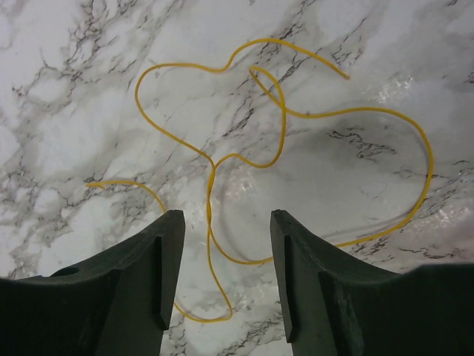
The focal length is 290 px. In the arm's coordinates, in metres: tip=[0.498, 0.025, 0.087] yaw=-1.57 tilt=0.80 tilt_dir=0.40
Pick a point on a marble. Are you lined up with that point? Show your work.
Marble: pixel (349, 172)
Going straight down, the gripper lands at: (266, 193)
Gap right in the image ≈ 0.057 m
Gap up in the image ≈ 0.017 m
Image right, in the arm's axes = (cos(yaw), sin(yaw)) = (cos(-1.57), sin(-1.57)) = (0.001, -1.000)
Image up, in the arm's axes = (-sin(yaw), cos(yaw)) = (1.000, 0.001)
Move = gap right × image right + gap up × image up = 0.057 × (0.001, -1.000) + 0.017 × (1.000, 0.001) = (0.017, -0.057) m
Target = tip + move = (0.498, 0.025) + (0.017, -0.057) = (0.515, -0.032) m
Length of the move = √(0.017² + (-0.057)²) = 0.059 m
Lined up (within 0.02 m)? 0.059 ≥ 0.02, so no
